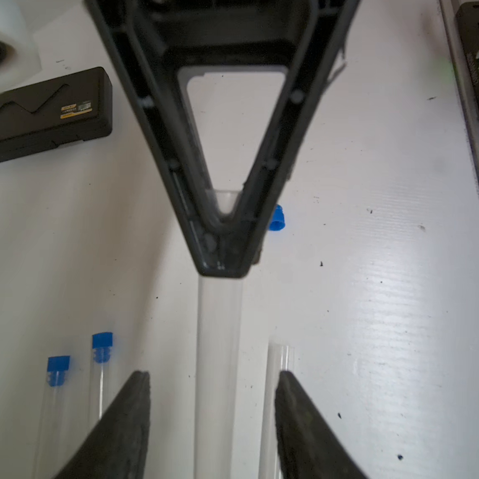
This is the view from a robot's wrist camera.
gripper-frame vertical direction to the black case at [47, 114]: up
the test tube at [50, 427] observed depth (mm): 217
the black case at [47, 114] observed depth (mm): 329
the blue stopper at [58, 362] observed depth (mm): 227
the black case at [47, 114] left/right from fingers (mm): 194 to the left
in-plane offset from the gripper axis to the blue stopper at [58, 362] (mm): 125 to the left, 106 down
